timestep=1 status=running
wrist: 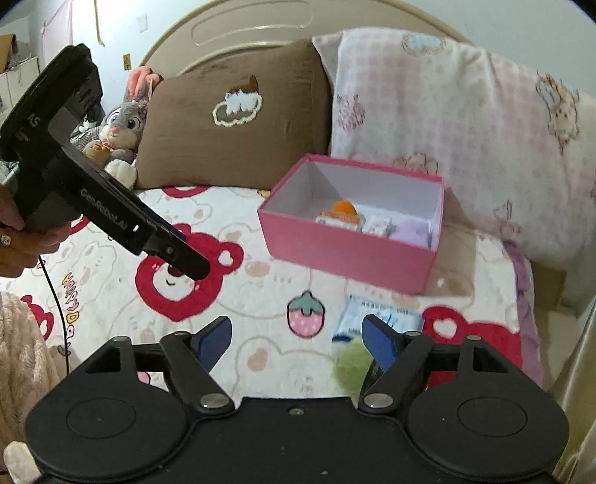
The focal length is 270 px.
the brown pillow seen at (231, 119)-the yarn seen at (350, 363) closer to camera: the yarn
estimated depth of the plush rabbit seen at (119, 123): 71.3 cm
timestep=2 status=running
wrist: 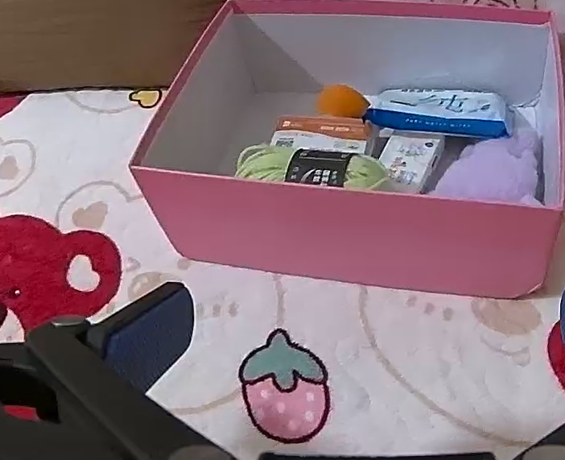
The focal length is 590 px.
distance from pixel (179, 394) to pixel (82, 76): 37.3 cm
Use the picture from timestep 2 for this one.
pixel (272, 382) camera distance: 40.3 cm
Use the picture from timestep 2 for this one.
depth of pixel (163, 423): 7.0 cm
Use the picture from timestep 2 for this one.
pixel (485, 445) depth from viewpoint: 34.3 cm
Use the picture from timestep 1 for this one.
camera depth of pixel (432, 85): 37.7 cm
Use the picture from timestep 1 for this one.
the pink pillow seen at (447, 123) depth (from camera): 40.2 cm
